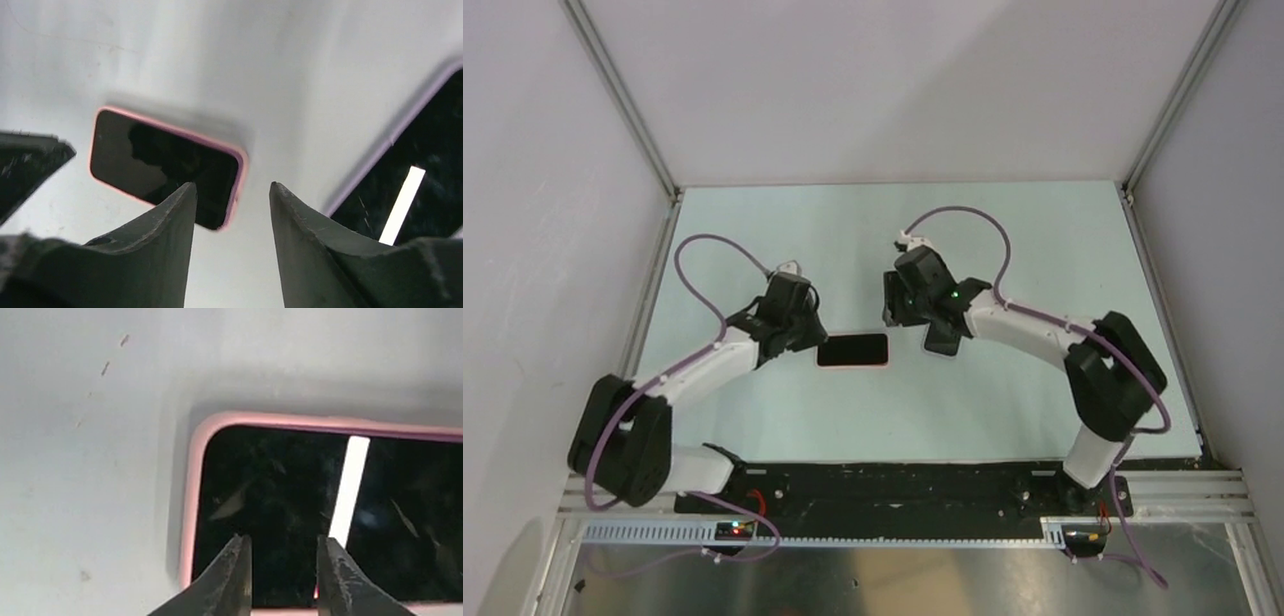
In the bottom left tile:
Measured at the fingertips, my distance to the salmon-pink phone case seen at <356, 423> is 71 mm.
